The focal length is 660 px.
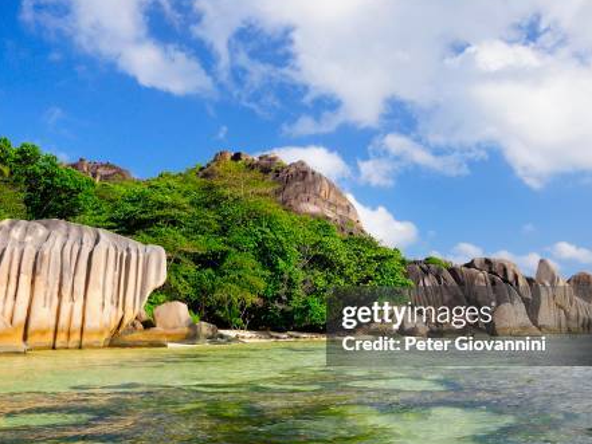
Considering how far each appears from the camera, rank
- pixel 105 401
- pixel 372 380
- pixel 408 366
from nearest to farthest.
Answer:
1. pixel 105 401
2. pixel 372 380
3. pixel 408 366

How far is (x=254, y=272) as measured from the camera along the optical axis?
2912 centimetres

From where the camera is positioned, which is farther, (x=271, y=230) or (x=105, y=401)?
(x=271, y=230)

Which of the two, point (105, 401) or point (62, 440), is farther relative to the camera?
point (105, 401)

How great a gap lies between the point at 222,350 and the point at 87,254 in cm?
511

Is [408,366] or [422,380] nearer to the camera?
[422,380]

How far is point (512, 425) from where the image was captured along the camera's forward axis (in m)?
7.53

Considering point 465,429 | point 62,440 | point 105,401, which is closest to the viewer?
point 62,440

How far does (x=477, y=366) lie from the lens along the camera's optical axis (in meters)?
16.3

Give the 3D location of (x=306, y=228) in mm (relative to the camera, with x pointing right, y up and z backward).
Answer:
(568, -371, -36054)

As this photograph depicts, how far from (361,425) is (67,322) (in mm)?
13899

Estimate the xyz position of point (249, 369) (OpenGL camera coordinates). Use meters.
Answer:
(-1.02, -3.19, -14.19)

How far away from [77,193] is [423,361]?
21.2 m

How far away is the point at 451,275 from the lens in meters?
42.0

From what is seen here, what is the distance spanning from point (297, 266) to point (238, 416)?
24960mm

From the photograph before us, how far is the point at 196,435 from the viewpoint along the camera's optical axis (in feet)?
21.1

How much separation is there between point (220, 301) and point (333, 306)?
612 centimetres

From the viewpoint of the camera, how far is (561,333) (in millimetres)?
40419

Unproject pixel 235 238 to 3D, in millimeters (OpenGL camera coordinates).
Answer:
(-2816, -752, -30638)

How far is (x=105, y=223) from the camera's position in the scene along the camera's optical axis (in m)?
27.6

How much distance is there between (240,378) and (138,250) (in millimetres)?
9851

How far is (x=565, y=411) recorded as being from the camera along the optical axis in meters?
8.73

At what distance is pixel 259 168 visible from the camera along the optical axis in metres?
65.1
